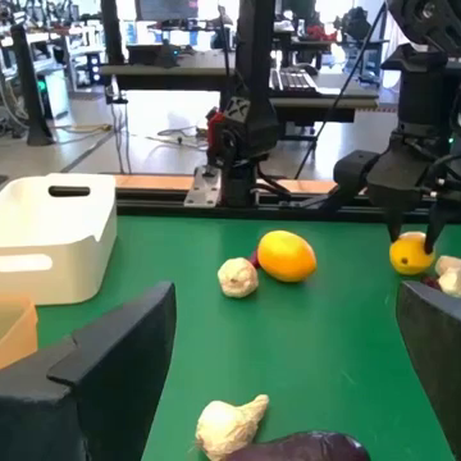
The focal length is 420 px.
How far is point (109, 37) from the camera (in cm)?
121.9
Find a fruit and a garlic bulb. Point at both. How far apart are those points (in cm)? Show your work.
Fruit: pixel (287, 260), depth ~ 48.0 cm
Garlic bulb: pixel (236, 273), depth ~ 45.7 cm
Gap across the image ~ 6.0 cm
Depth gap = 48.0 - 45.7 = 2.3 cm
Total distance = sqrt(gap across the image**2 + depth gap**2) = sqrt(6.0**2 + 2.3**2) = 6.4 cm
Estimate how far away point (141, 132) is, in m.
4.027
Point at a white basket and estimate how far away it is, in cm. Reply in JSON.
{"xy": [31, 213], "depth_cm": 57.4}
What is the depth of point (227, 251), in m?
0.564
